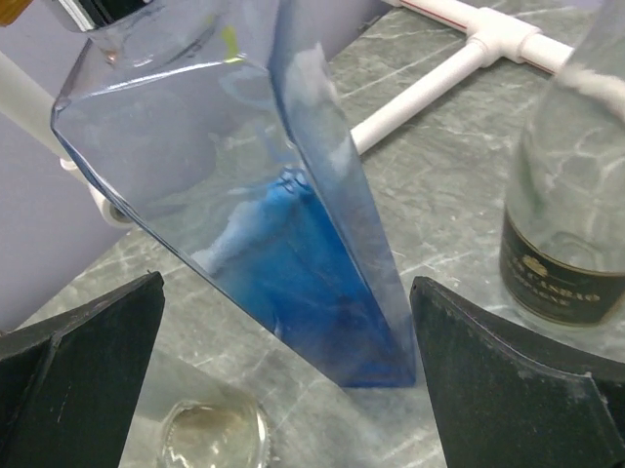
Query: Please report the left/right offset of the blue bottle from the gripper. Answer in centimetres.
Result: left 1.8 cm
